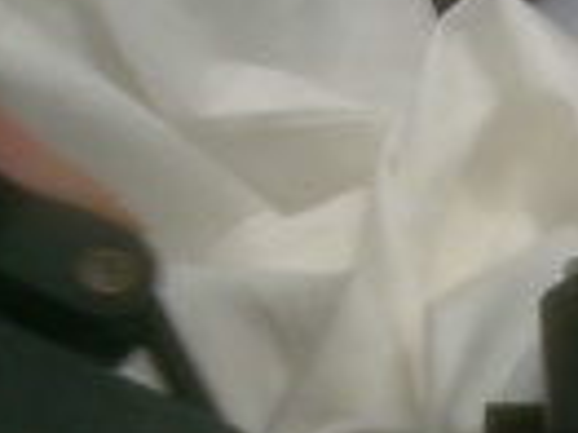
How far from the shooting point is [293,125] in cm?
22.4

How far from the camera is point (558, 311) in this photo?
0.332 feet

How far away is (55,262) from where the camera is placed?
11.9 cm

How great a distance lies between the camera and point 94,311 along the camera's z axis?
0.118 metres
